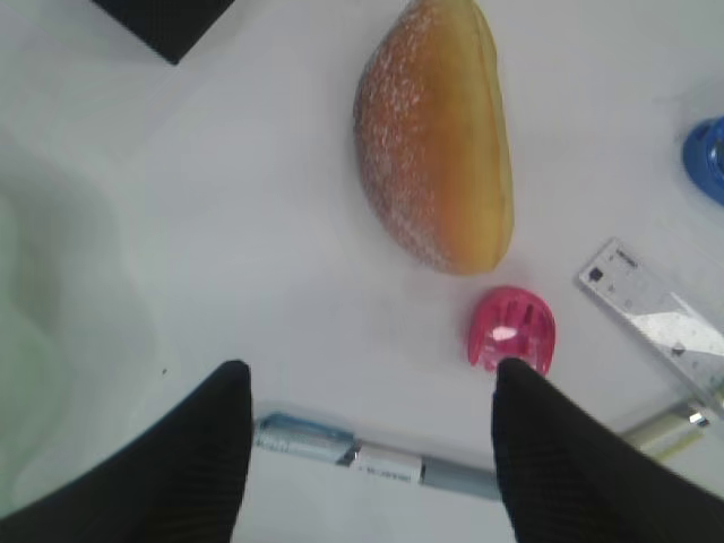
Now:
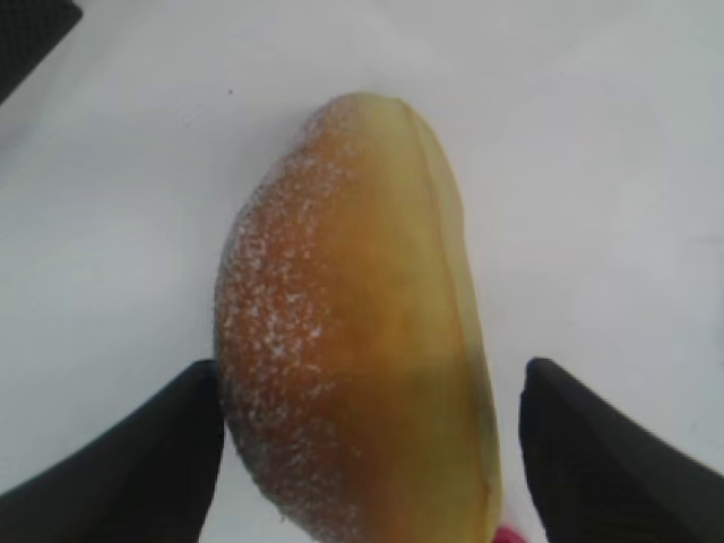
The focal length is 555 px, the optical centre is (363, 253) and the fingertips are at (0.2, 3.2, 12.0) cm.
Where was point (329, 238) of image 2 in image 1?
[423, 52]
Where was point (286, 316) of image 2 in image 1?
[401, 90]
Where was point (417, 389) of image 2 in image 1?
[468, 131]
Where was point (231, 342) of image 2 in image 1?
[373, 105]
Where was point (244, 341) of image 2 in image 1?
[380, 103]
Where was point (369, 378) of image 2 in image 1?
[443, 123]
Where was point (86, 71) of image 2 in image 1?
out of view
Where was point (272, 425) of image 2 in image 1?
[393, 146]
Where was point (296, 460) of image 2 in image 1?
[405, 165]
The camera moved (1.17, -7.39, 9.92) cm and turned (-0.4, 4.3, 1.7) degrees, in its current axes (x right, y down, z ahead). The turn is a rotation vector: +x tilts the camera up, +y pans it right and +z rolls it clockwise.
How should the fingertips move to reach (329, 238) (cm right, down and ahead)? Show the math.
Same point in image 1: (423, 52)
Lens distortion: small
With the camera's turn undone = (423, 52) rotated by (0.4, -4.3, -1.7) degrees = (375, 48)
Parallax in y = 48 - 238 = -190 px
Pixels from centre = 48 - 253 = -205 px
Depth = (focal length * move down - pixels from centre * move ahead) / parallax = (555 * (-7.39) - (-205) * 9.92) / (-190) = (-4101.45 - (-2033.6)) / (-190) = -2067.85 / (-190) = 10.9 cm
Right of the camera = (x - centre x) * depth / focal length = (329 - 363) * 10.9 / 555 = -0.7 cm
Down from the camera = (y - centre y) * depth / focal length = (238 - 253) * 10.9 / 555 = -0.3 cm
Offset = (right, down, depth) - fingertips = (-0.7, -0.3, 10.9) - (0.2, 3.2, 12.0) = (-0.9, -3.5, -1.1) cm
Between the fingers? no
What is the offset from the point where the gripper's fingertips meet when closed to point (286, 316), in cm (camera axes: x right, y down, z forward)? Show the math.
Same point in image 1: (401, 90)
Lens distortion: small
With the camera's turn undone = (401, 90) rotated by (0.4, -4.3, -1.7) degrees = (354, 86)
Parallax in y = 86 - 316 = -230 px
Pixels from centre = 86 - 253 = -167 px
Depth = (focal length * move down - pixels from centre * move ahead) / parallax = (555 * (-7.39) - (-167) * 9.92) / (-230) = (-4101.45 - (-1656.64)) / (-230) = -2444.81 / (-230) = 10.6 cm
Right of the camera = (x - centre x) * depth / focal length = (286 - 363) * 10.6 / 555 = -1.5 cm
Down from the camera = (y - centre y) * depth / focal length = (316 - 253) * 10.6 / 555 = 1.2 cm
Offset = (right, down, depth) - fingertips = (-1.5, 1.2, 10.6) - (0.2, 3.2, 12.0) = (-1.7, -2.0, -1.4) cm
Between the fingers? no
